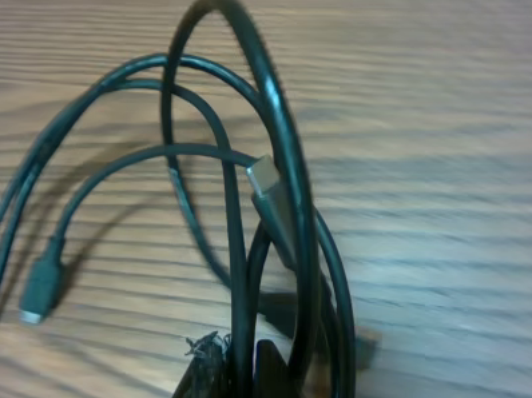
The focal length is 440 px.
The small plug @ (x=44, y=285) has a width of 1.4 centimeters.
Relative to the camera, the small plug @ (x=44, y=285) sits at a depth of 17.9 centimeters.
Measured end to end, the small plug @ (x=44, y=285) is approximately 3.7 centimeters.
